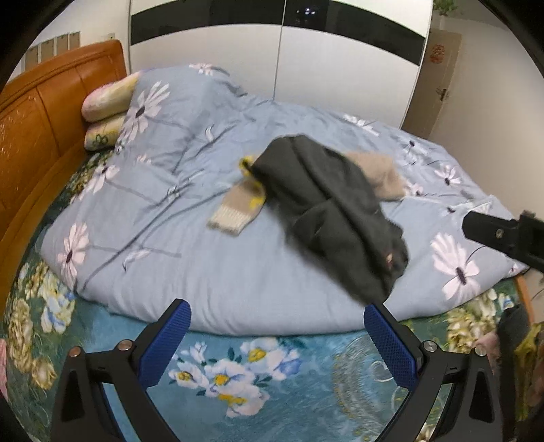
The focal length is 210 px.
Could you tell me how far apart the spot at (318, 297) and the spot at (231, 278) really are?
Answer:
14.7 cm.
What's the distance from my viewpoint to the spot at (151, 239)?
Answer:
34.3 cm.
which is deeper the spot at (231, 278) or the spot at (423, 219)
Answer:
The spot at (423, 219).
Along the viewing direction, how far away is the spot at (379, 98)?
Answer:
107.1 cm.
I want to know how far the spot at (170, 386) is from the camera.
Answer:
24.4 cm.
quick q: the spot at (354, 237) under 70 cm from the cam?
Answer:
Yes.
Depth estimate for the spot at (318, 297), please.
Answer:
33.4 cm.
